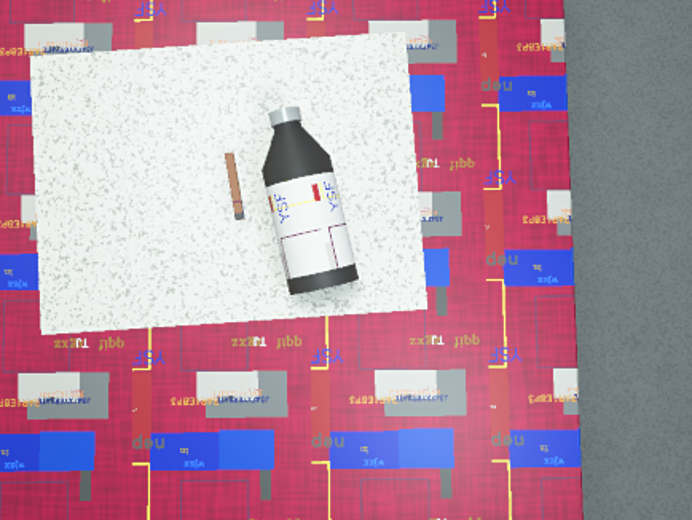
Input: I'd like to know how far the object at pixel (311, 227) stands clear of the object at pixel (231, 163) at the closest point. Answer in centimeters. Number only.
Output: 2.5
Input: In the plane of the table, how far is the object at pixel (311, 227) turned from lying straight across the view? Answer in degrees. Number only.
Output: 77
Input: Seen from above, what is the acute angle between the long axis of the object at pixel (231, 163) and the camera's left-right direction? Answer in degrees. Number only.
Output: 80
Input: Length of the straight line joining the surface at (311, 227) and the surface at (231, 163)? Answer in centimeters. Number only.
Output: 10.7
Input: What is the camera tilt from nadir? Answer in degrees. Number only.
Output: 4
